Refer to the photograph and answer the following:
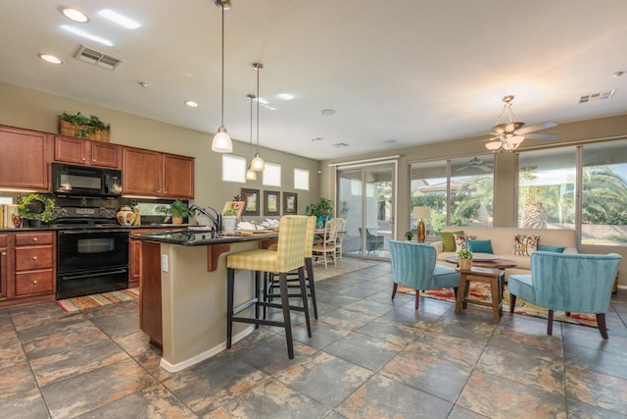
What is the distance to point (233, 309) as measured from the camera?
96.1 inches

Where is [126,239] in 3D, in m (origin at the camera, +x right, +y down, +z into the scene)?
(-2.83, 0.46, 4.24)

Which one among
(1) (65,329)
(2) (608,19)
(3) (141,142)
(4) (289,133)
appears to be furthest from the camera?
(4) (289,133)

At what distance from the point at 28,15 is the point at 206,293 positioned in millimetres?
2725

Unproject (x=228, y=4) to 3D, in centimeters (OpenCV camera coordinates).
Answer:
(-65, -158, 216)

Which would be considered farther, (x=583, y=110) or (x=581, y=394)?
(x=583, y=110)

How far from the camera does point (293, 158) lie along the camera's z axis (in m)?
7.70

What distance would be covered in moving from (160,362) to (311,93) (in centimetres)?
341

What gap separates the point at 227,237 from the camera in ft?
7.01

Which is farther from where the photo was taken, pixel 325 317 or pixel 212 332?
pixel 325 317

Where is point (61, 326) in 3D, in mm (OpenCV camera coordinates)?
(-2543, 1175, 2818)

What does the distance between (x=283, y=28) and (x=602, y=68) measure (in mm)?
3439

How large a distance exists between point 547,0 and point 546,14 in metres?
0.18

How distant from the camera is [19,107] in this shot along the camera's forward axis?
145 inches

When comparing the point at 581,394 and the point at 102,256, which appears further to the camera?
the point at 102,256

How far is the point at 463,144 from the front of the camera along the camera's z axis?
19.7ft

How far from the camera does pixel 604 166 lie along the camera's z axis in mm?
4711

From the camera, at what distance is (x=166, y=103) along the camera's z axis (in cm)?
418

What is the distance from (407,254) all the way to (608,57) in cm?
284

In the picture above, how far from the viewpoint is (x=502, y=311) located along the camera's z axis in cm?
319

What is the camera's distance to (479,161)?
232 inches

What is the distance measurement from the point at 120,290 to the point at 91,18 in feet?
11.4

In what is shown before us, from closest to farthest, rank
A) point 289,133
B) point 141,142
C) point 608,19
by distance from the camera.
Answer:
point 608,19 < point 141,142 < point 289,133
